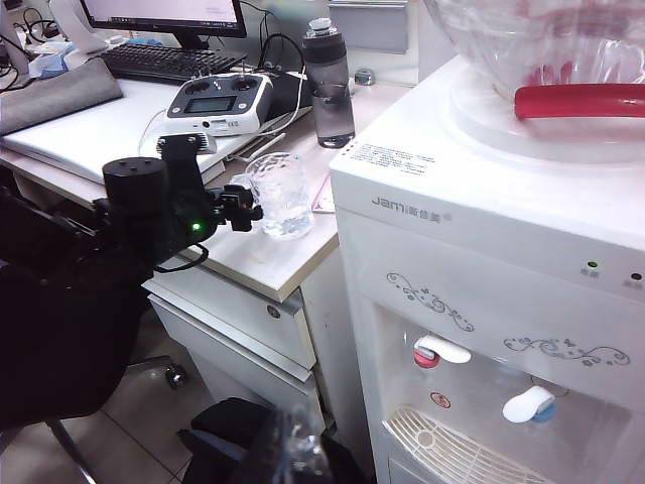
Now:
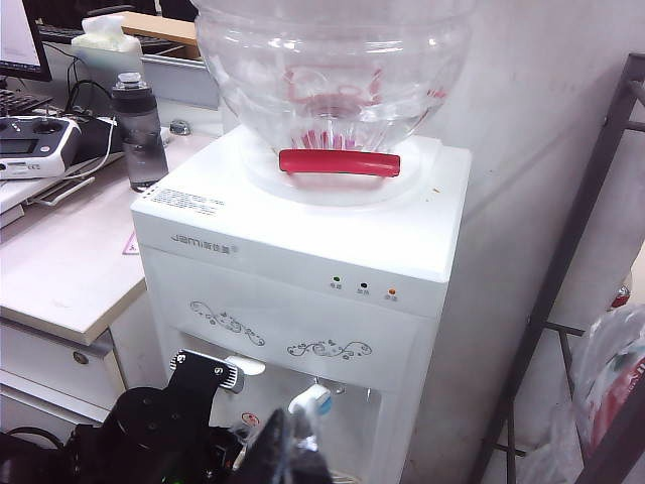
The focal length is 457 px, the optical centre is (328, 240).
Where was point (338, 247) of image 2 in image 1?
[599, 221]
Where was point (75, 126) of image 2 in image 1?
[268, 81]
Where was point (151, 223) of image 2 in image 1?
[350, 183]
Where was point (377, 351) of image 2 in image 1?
[637, 363]
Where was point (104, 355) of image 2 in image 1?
[294, 312]
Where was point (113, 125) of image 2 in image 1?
[302, 79]
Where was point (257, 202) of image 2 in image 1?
[476, 158]
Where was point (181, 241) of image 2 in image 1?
[383, 205]
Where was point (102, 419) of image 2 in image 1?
[290, 371]
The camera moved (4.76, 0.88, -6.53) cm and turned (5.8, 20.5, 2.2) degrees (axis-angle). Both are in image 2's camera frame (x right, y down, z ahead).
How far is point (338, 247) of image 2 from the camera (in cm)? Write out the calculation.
Match in image 1: (599, 221)
Lens distortion: small
With the camera's turn undone = (599, 221) rotated by (-5.8, -20.5, -2.2) degrees = (410, 261)
Shift in x = 410 - 338 = 72 px
Pixels from centre = 410 - 328 = 82 px
Depth = (focal length * move right - pixels from centre * move ahead) / shift = (457 * 4.76 - 82 * (-6.53)) / 72 = (2175.32 - (-535.46)) / 72 = 2710.78 / 72 = 37.6 cm
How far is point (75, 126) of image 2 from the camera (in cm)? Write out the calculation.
Match in image 1: (268, 81)
Lens distortion: small
With the camera's turn undone = (268, 81) rotated by (-5.8, -20.5, -2.2) degrees = (84, 122)
Shift in x = 84 - 75 = 9 px, too small to triangulate
Estimated depth ≈ 80.9 cm
